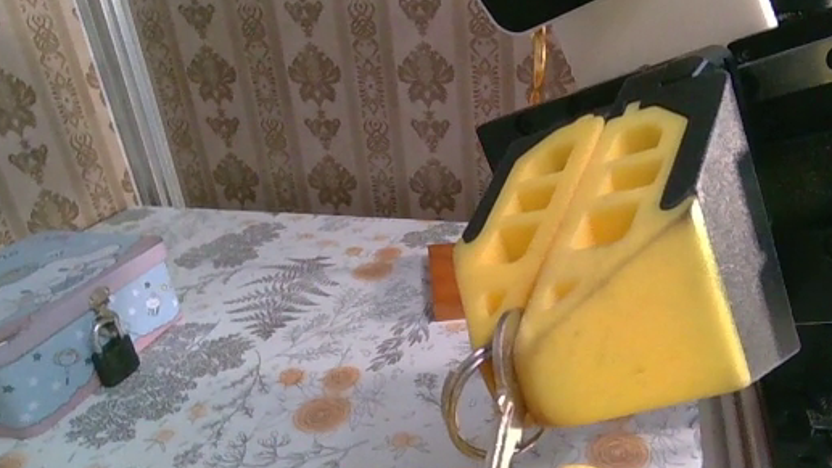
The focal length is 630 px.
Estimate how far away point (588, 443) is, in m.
0.401
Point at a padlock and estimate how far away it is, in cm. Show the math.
Pixel: (116, 359)
Endpoints: (96, 322), (124, 378)
Apparent size = √((124 − 96)² + (378 − 322)²) = 63 px
True size ≈ 4.8 cm
Distance = focal length × true size ÷ apparent size = 630 × 4.8 ÷ 63 = 48.0 cm
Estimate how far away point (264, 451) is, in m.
0.404
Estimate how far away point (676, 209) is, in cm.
9.6
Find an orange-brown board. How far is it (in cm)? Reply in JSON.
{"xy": [448, 309], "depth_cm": 54.0}
